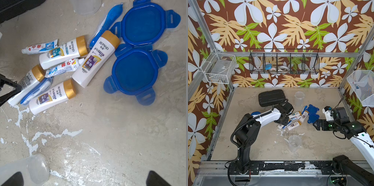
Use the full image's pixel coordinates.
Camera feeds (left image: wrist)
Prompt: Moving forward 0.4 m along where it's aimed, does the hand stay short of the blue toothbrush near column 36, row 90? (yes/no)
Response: No.

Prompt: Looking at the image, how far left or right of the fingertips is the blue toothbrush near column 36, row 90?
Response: Left by 0.12 m.

